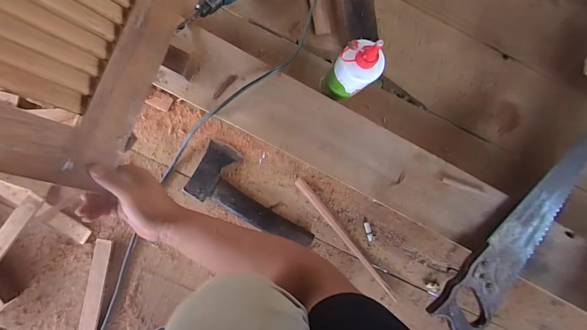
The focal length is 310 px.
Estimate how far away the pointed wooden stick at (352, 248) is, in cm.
61.9
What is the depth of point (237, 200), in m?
0.584
